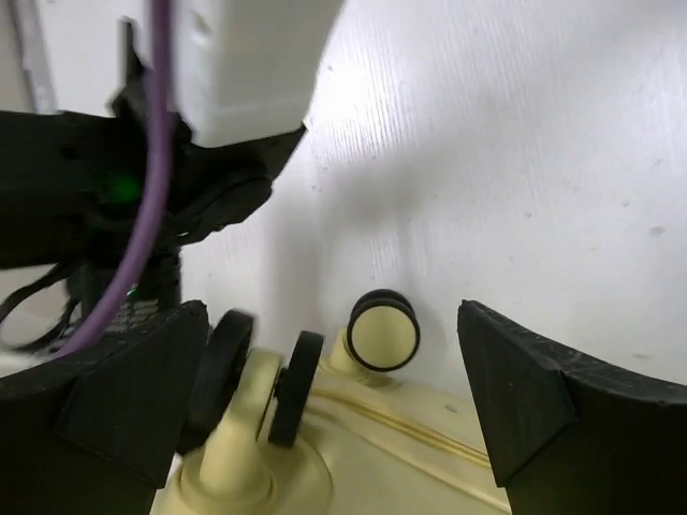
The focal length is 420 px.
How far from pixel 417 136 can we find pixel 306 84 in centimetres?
18.8

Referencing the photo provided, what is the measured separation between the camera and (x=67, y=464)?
0.077 meters

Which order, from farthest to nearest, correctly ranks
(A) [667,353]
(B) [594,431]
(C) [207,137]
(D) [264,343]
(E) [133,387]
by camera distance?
(D) [264,343]
(A) [667,353]
(C) [207,137]
(E) [133,387]
(B) [594,431]

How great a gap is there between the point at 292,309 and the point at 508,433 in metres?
0.299

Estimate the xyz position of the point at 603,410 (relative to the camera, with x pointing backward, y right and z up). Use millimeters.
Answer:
(-65, 40, -23)

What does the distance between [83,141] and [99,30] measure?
0.347 m

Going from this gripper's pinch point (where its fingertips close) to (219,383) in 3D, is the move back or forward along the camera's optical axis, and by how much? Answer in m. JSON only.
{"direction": "forward", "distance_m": 0.046}

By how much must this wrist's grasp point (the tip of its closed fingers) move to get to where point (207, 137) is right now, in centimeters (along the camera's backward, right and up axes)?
(-1.3, -4.8, 6.5)

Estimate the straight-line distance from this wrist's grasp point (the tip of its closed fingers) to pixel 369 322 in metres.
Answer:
0.156

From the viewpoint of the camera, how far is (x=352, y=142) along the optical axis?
0.356m

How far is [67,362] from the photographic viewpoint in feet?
0.300

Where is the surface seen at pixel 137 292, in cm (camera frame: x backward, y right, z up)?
(-23.0, -11.5, -1.6)

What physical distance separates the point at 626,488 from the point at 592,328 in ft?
0.916

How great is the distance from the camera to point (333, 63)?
0.356 meters

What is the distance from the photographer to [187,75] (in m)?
0.145

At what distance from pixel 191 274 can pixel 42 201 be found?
10.41 inches

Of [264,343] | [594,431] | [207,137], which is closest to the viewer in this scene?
[594,431]

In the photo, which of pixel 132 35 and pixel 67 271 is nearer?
pixel 132 35

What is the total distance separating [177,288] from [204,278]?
17.1 cm

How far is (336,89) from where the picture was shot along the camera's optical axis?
35.7cm

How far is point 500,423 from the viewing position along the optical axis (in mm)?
109

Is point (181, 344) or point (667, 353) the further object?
point (667, 353)

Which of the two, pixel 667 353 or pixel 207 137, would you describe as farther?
pixel 667 353

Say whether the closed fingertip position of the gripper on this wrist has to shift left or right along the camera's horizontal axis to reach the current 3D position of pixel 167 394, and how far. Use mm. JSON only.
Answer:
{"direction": "left", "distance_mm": 45}

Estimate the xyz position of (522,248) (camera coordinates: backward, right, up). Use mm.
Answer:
(-318, 134, 12)

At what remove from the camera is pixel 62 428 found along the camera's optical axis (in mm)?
76

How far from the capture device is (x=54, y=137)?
0.177 m
